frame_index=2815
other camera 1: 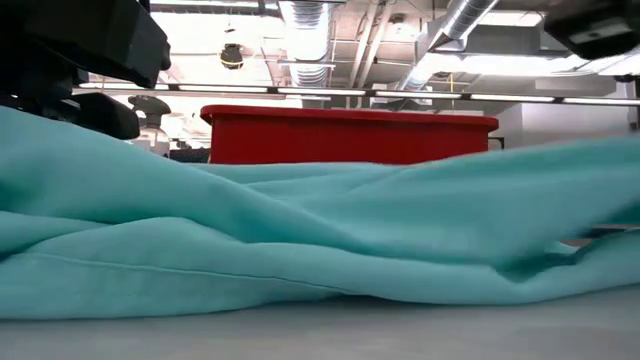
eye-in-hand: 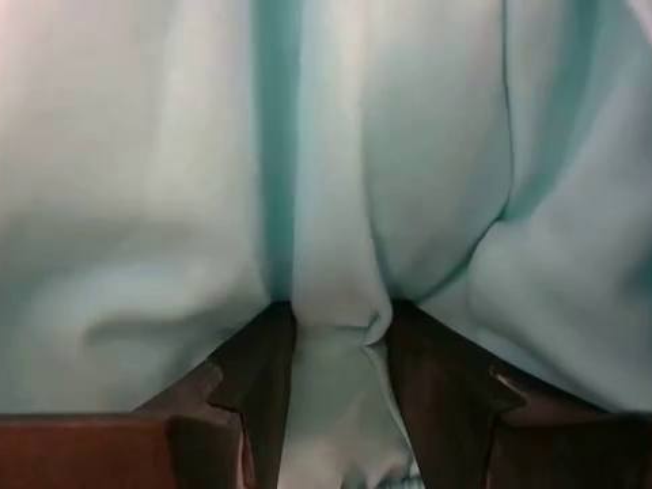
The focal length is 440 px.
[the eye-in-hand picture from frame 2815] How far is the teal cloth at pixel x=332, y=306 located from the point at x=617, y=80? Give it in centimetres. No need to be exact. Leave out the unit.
7
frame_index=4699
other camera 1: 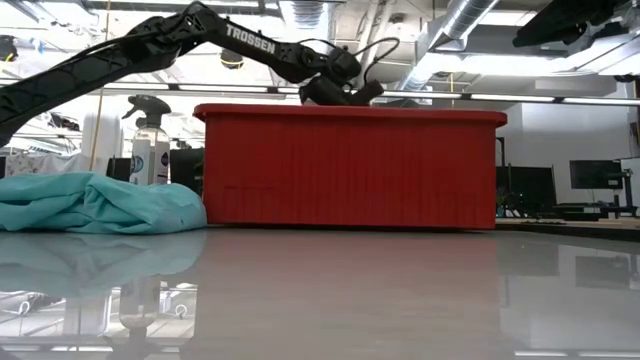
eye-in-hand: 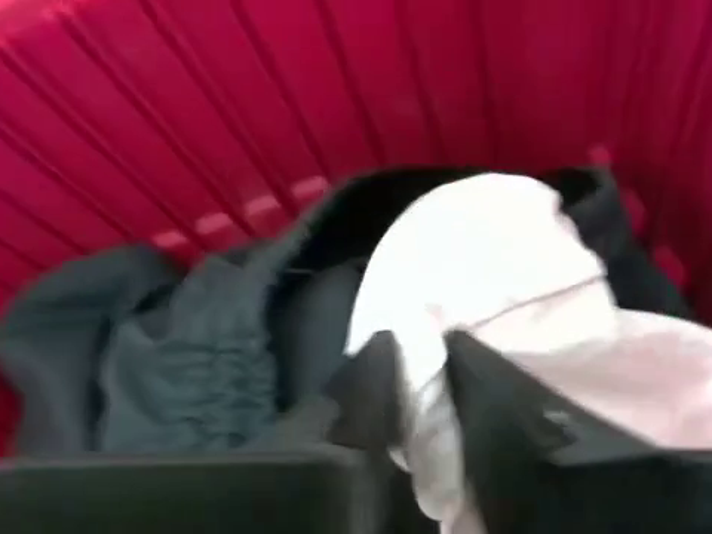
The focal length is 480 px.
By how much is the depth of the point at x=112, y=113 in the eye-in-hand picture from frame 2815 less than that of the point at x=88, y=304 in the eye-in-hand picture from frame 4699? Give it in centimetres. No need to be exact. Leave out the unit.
19
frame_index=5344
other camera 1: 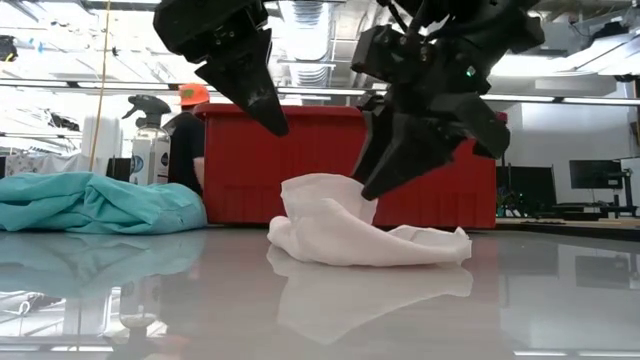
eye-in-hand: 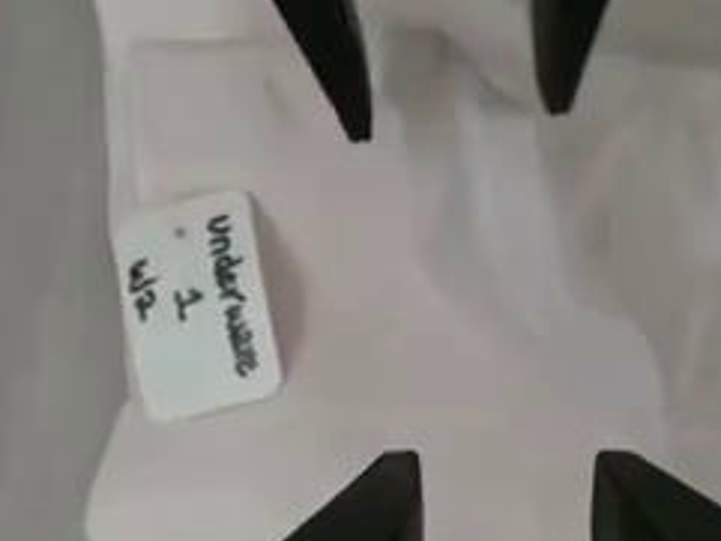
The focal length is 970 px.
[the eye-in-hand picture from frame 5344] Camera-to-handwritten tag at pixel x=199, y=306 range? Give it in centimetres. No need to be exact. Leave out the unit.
21
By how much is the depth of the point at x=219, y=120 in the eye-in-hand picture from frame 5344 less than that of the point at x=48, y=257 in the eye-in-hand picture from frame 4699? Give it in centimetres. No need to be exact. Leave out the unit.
5
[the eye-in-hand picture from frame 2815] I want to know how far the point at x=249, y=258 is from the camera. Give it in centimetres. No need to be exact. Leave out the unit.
10
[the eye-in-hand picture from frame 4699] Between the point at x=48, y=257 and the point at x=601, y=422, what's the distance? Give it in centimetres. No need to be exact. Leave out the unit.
32
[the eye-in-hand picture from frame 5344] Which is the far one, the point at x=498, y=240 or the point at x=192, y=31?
point at x=192, y=31
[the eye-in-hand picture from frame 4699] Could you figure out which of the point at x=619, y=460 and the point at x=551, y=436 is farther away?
point at x=551, y=436
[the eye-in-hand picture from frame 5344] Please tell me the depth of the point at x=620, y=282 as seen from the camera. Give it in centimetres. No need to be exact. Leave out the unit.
20
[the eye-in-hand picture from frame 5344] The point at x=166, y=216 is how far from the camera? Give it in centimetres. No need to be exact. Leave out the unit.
22
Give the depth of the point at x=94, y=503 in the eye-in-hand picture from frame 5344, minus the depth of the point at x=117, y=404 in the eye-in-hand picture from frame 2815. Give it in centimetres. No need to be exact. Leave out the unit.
11
